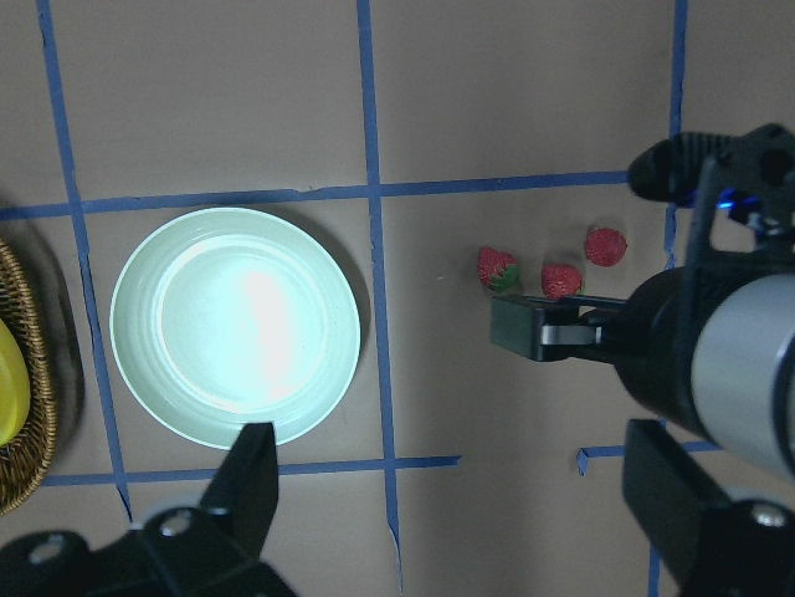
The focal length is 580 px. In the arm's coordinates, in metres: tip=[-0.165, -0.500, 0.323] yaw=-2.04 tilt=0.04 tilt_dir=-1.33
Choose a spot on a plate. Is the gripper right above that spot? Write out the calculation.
Plate: at (236, 332)
Where the gripper would land: (418, 272)
Offset right in the image ≈ -0.152 m
Offset up in the image ≈ -0.047 m
Image right, in the arm's axes = (cos(yaw), sin(yaw)) = (cos(-2.04), sin(-2.04)) = (-0.452, -0.892)
Image up, in the arm's axes = (-sin(yaw), cos(yaw)) = (0.892, -0.452)
Move = offset right × image right + offset up × image up = -0.152 × (-0.452, -0.892) + (-0.047) × (0.892, -0.452) = (0.027, 0.157) m
Target = tip + move = (-0.165, -0.500) + (0.027, 0.157) = (-0.138, -0.343) m
Length of the move = √(0.027² + 0.157²) = 0.159 m
Lined up (within 0.02 m)? 0.159 ≥ 0.02, so no
